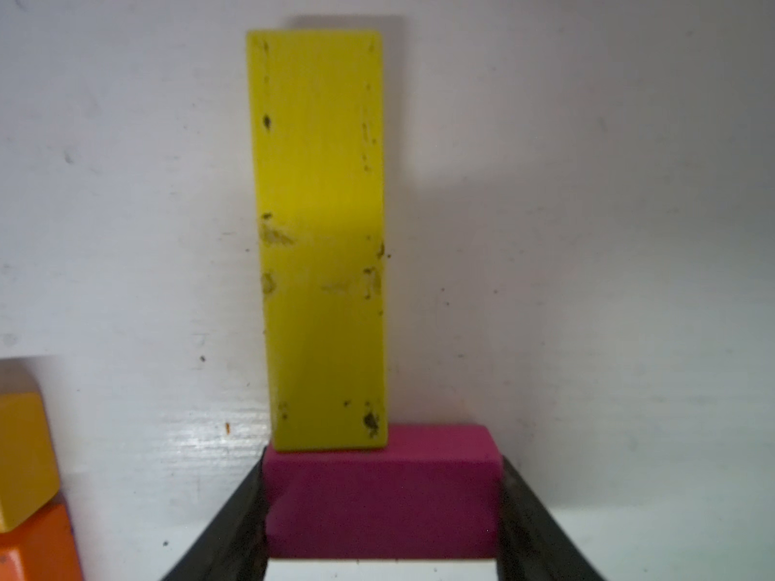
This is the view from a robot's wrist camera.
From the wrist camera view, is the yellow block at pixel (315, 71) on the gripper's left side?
Yes.

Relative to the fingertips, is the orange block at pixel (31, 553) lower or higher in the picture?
Lower.

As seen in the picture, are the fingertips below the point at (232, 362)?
Yes.

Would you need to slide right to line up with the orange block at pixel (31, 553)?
No.

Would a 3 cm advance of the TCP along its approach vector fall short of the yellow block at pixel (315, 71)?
No.

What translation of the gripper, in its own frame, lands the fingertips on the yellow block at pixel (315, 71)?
Left: 1.2 cm; up: 9.5 cm; forward: 1.5 cm.

